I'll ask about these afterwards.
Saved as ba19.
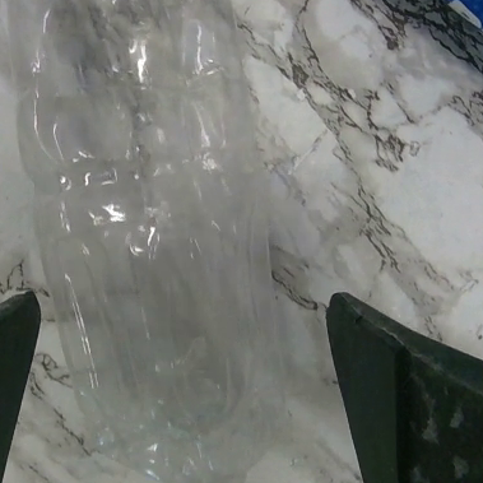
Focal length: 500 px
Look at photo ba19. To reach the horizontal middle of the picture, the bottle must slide right.
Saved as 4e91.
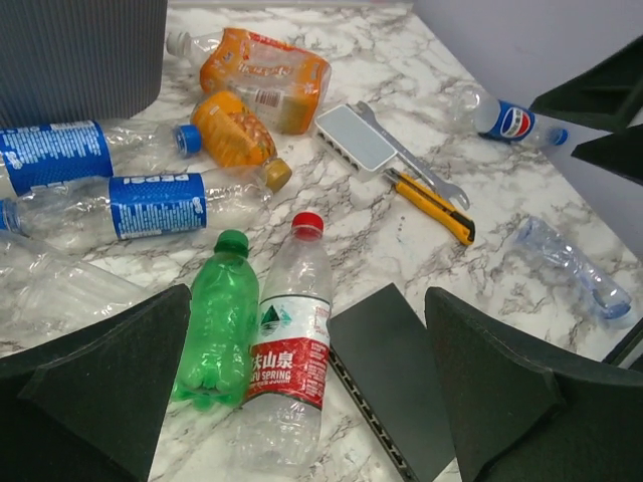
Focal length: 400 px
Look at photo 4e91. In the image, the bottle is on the left.
